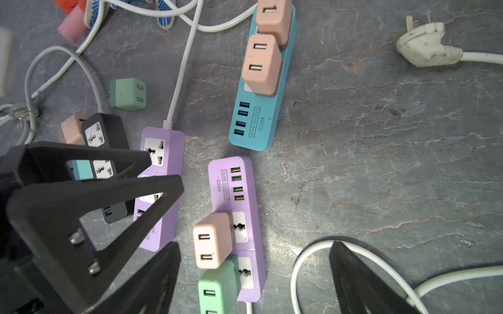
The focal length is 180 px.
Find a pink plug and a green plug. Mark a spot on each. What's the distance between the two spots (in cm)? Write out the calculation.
Pink plug: at (72, 28), depth: about 29.4 cm
Green plug: at (128, 89), depth: about 26.5 cm
Offset across the image: about 15.5 cm
Depth offset = 29.4 - 26.5 = 2.9 cm
Straight-line distance = sqrt(offset across the image^2 + depth offset^2) = sqrt(15.5^2 + 2.9^2) = 15.8 cm
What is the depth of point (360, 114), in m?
0.20
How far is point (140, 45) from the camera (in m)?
0.29
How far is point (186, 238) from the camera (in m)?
0.26
